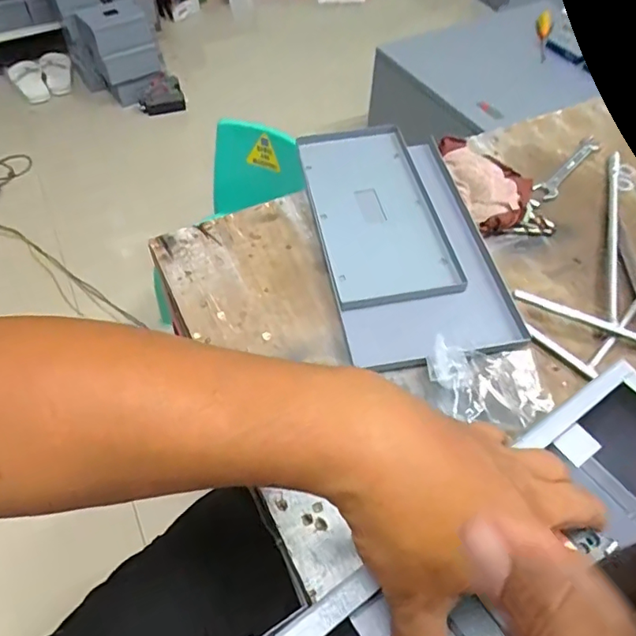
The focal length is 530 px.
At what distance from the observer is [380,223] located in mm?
554

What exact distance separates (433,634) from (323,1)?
2.592 metres

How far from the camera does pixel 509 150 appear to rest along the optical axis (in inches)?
25.48

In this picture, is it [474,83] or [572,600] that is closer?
[572,600]

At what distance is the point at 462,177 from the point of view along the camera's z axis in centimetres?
58.7

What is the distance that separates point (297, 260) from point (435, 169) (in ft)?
0.656

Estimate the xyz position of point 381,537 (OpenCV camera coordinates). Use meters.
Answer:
(0.026, 0.091, 0.219)

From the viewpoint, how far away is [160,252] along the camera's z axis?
52.3 centimetres

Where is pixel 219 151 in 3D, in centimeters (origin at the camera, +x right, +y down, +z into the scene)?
(-20.9, -35.5, 112.6)

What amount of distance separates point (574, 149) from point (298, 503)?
0.549 m

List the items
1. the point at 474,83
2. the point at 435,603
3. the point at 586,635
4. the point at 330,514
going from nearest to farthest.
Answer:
the point at 586,635 → the point at 435,603 → the point at 330,514 → the point at 474,83

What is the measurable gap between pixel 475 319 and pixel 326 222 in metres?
0.181

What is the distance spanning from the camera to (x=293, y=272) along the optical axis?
514 millimetres

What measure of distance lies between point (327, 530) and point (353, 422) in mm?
186

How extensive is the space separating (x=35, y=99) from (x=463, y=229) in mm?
1901

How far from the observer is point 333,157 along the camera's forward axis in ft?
2.005

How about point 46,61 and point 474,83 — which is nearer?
point 474,83

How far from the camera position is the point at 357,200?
575 mm

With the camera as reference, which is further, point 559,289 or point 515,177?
point 515,177

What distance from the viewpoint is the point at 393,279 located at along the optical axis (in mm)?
507

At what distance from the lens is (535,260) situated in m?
0.546

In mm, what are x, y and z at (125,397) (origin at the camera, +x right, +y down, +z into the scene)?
(-83, 34, 227)

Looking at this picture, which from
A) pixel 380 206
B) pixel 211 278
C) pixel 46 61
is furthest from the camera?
pixel 46 61
